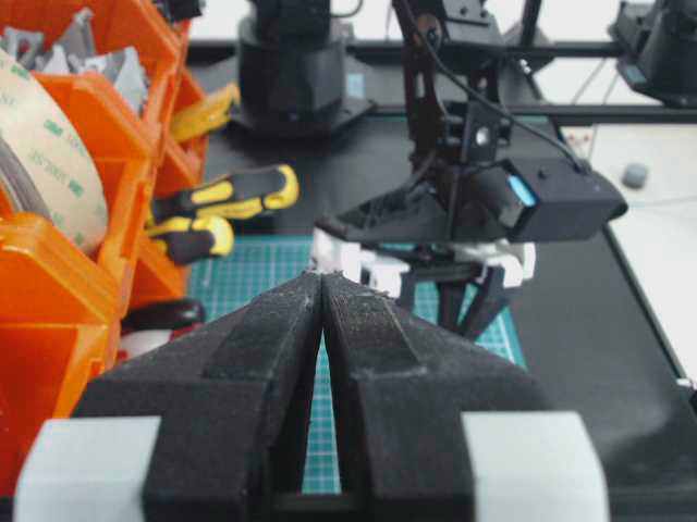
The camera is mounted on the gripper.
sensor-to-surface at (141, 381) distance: 8 cm
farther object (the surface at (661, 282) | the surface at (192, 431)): the surface at (661, 282)
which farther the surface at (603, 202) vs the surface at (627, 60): the surface at (627, 60)
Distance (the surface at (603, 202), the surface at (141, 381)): 34 cm
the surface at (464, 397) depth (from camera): 7 cm
